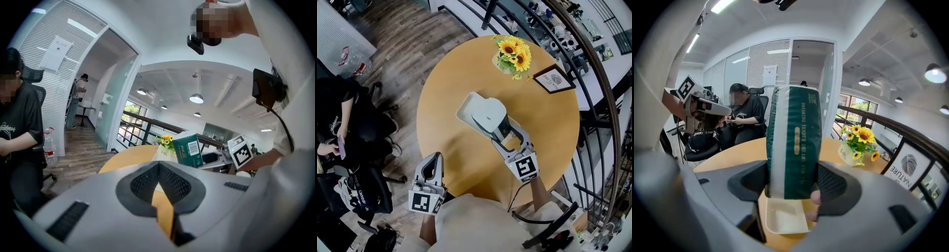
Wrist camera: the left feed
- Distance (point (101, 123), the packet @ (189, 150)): 1.9 m
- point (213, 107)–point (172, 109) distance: 3.1 m
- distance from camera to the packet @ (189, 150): 0.2 m
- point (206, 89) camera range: 3.2 m
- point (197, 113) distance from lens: 4.7 m
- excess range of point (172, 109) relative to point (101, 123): 4.4 m
